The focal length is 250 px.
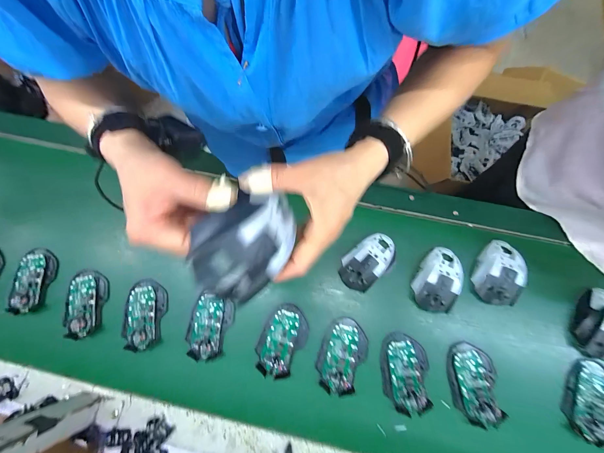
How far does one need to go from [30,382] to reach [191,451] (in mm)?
296

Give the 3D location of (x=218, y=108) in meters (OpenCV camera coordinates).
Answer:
(-0.074, -0.105, 0.225)

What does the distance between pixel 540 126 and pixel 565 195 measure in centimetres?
14.5

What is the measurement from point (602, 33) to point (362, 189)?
8.374 ft

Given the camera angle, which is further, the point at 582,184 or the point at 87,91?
the point at 582,184

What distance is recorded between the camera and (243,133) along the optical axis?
26.8 centimetres

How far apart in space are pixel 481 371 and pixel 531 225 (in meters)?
0.294

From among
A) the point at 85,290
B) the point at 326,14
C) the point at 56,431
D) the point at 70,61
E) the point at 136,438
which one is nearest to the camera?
the point at 326,14

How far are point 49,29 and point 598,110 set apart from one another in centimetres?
65.1

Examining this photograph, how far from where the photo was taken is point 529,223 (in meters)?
0.490

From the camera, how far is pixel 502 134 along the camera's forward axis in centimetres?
101.6

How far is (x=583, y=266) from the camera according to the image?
1.525 ft

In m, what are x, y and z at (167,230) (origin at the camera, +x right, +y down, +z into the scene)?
(-0.102, 0.003, 0.193)

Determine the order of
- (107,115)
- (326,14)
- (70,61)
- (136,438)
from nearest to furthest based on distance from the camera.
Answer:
(326,14), (70,61), (107,115), (136,438)

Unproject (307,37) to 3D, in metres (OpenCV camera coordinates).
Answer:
(0.003, -0.130, 0.175)

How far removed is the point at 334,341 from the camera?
426 mm

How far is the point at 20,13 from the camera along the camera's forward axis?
0.167 m

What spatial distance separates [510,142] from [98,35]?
1.259 meters

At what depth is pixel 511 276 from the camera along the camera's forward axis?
1.379 ft

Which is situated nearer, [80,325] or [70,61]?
[70,61]

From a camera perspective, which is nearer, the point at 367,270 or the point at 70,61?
the point at 70,61

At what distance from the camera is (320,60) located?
188 millimetres

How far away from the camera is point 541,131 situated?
463mm
